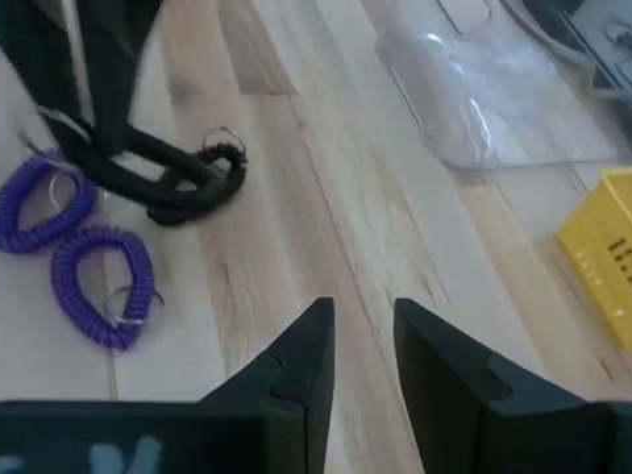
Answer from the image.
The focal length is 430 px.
In this picture, how far from the camera is pixel (260, 232) in cm? Roughly is fine.
Answer: approx. 23 cm
Tell me the distance from the viewpoint to pixel (465, 120). (Unit: cm) Roughly is fine.
Answer: approx. 33 cm
Please report the distance between the lens and pixel (412, 342). (Unit: cm) Roughly is fine.
Answer: approx. 9 cm
So how far away from us is pixel (63, 371) in this picture in cm? Roughly is fine.
Answer: approx. 17 cm
i need the depth for pixel (179, 109)
(Unit: cm) Roughly is fine.
Answer: approx. 26 cm
